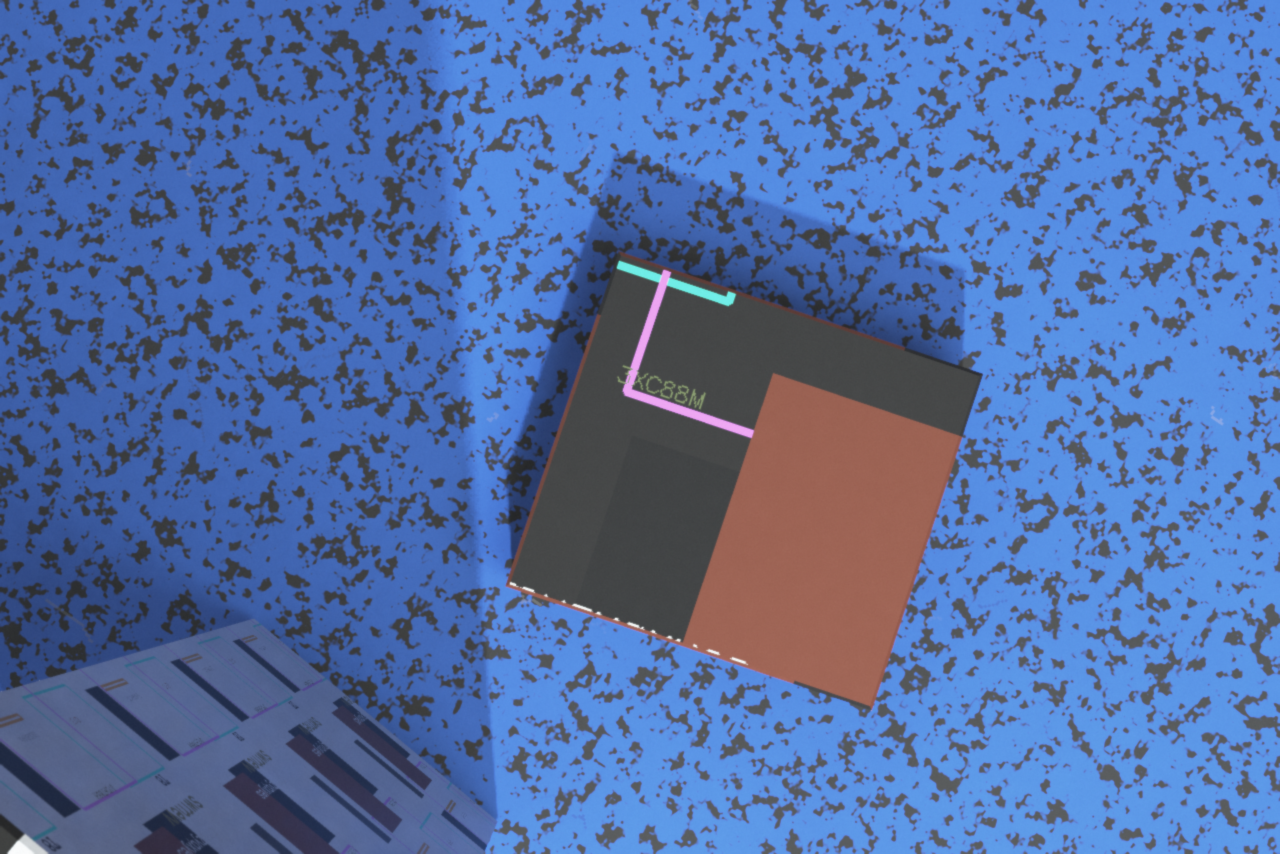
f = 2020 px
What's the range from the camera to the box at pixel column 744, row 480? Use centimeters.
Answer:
About 41.9 cm
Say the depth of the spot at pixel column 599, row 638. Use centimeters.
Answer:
About 44.6 cm
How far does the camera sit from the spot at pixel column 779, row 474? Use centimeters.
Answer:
About 41.9 cm
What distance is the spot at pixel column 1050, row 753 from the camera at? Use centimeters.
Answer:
About 44.5 cm
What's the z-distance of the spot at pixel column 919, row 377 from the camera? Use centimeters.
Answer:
About 42.0 cm
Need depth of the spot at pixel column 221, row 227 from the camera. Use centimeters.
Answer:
About 44.9 cm
